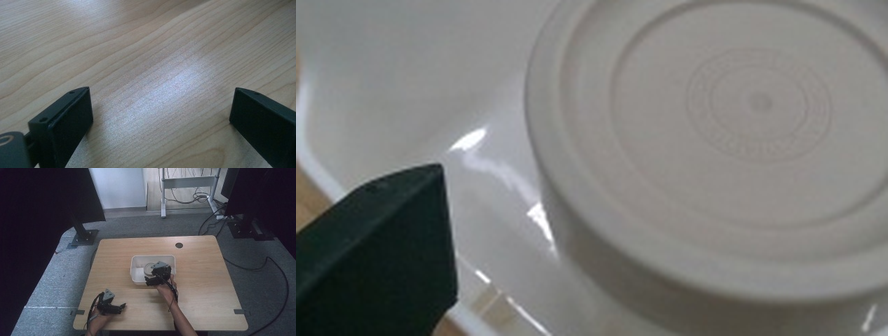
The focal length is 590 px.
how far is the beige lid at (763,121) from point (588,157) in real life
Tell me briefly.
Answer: Roughly 29 millimeters.
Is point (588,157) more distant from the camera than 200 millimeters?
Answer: no
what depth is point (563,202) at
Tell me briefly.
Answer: It's roughly 86 millimeters from the lens.
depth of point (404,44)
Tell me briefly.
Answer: Its depth is about 171 millimeters.
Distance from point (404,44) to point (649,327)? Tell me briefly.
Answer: Just about 114 millimeters.
